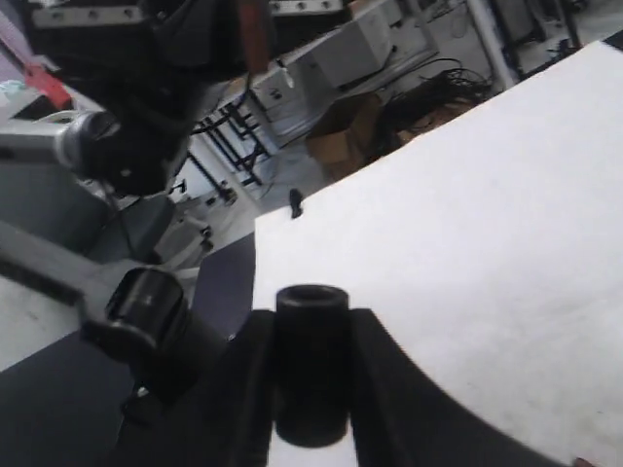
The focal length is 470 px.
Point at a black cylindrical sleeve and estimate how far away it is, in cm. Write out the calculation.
Position in the image: (311, 376)
Opposite edges: (312, 284), (312, 448)
Size in the image = 448 - 284 = 164 px
Actual size ≈ 3.5 cm
Distance = focal length * actual size / size in the image = 470 * 3.5 / 164 = 10.0 cm
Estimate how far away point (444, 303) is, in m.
0.482
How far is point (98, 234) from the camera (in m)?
2.390
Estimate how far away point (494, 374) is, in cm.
39.8
